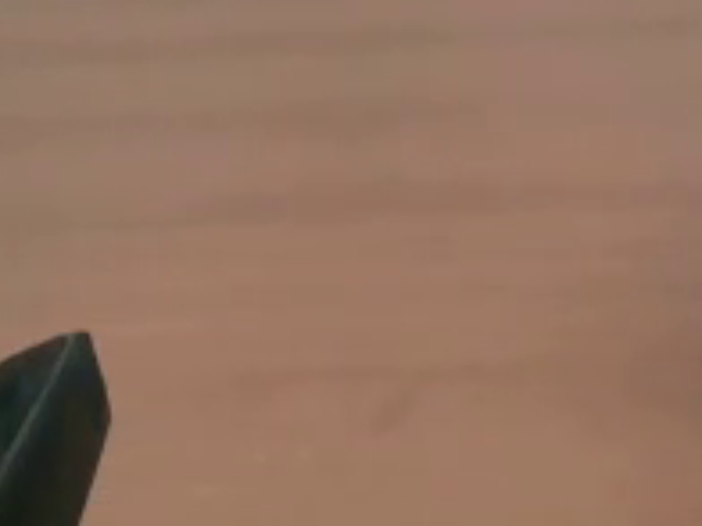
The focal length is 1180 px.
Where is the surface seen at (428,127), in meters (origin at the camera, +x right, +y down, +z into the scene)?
(0.045, -0.076, 0.683)

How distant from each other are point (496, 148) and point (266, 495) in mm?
287

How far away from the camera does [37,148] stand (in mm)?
693

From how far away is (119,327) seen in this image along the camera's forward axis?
0.531m

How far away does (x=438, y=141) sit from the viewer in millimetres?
665

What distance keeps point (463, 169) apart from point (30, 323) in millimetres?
238

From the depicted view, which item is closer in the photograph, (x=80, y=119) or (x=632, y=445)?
(x=632, y=445)

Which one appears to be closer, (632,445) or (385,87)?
(632,445)

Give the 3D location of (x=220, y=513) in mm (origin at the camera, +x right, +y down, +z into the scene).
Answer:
(-48, 92, 428)

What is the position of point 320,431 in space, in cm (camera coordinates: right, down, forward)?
(-1.2, 6.7, 46.2)

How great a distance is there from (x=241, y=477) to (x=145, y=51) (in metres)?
0.428

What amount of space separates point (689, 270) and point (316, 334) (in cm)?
17.6

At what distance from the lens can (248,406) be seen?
18.86 inches

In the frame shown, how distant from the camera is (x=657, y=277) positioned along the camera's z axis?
535mm

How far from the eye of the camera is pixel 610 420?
45.4cm

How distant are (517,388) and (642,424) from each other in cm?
5.4

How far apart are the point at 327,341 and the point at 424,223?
4.13 inches

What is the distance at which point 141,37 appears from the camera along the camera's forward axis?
82.6 cm

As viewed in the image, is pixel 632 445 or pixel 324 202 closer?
pixel 632 445

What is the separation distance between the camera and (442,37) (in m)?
0.791

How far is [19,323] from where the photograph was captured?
54.0 cm
